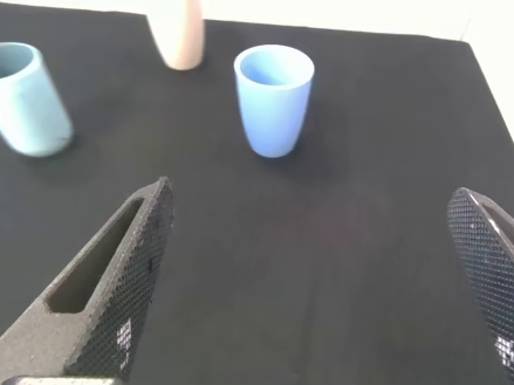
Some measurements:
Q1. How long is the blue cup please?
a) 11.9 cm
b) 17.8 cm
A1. a) 11.9 cm

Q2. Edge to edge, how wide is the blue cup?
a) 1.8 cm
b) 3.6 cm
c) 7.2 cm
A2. c) 7.2 cm

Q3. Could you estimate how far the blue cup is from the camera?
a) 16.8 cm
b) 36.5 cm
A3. b) 36.5 cm

